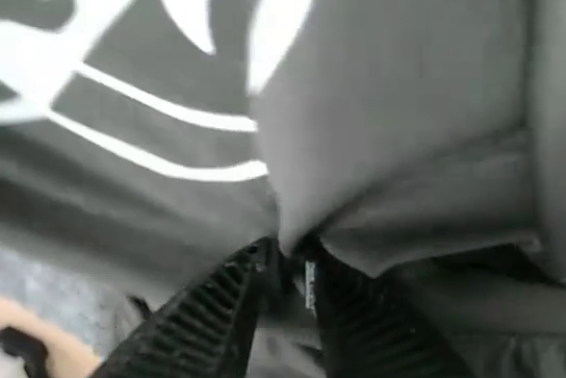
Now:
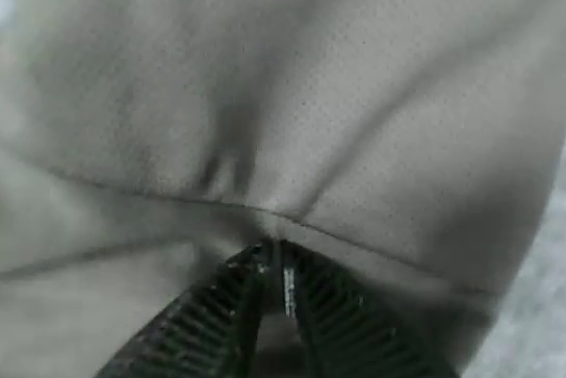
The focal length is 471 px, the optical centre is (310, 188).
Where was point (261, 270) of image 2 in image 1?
moved
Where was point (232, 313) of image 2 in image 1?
on the gripper
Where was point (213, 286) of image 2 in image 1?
on the gripper
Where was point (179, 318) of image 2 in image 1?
on the gripper
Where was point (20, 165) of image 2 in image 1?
out of view
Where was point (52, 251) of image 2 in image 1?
out of view
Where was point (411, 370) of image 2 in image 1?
on the gripper
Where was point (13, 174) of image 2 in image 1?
out of view
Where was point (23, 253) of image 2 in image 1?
out of view
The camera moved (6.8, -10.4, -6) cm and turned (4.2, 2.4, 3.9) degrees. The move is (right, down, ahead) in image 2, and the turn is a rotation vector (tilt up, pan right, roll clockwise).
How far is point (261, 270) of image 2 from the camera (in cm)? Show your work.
In image 1: it moved, so can't triangulate
Estimated depth ≈ 11.7 cm
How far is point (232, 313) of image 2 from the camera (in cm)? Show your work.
In image 1: it moves with the camera, so can't triangulate
Estimated depth ≈ 10.1 cm
